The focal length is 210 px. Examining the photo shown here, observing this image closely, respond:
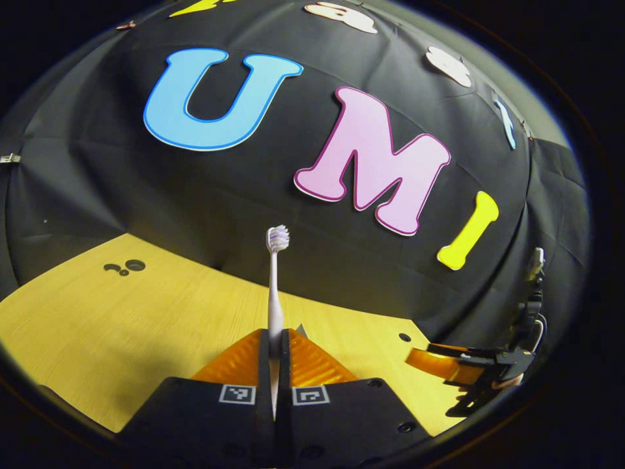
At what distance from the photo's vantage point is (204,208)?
430mm

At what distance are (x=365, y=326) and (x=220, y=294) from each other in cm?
43.7

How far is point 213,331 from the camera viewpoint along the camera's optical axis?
31.9 centimetres

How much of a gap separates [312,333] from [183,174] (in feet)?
1.705

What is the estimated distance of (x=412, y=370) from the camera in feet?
1.313

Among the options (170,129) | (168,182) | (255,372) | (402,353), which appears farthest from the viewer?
(402,353)

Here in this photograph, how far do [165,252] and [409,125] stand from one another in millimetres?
746

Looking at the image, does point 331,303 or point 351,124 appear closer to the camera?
point 351,124

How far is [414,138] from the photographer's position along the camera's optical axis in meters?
0.403

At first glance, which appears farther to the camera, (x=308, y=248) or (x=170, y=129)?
(x=308, y=248)

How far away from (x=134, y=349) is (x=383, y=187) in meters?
0.594

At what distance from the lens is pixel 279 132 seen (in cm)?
37.3

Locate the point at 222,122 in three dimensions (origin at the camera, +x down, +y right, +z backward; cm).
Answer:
(-26.1, -17.0, -33.7)

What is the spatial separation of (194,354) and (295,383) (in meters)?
0.294

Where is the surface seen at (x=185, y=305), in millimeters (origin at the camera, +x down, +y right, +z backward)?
(167, -255, -348)

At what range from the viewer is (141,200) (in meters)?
0.392

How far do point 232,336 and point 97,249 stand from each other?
43.5 cm

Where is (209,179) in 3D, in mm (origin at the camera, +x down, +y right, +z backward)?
(-139, -217, -398)

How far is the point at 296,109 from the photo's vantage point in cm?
35.5

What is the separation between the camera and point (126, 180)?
350mm

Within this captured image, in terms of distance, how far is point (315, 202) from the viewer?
1.478 ft

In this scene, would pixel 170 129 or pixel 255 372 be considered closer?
pixel 255 372

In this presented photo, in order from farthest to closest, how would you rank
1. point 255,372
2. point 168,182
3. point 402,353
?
point 402,353 > point 168,182 > point 255,372
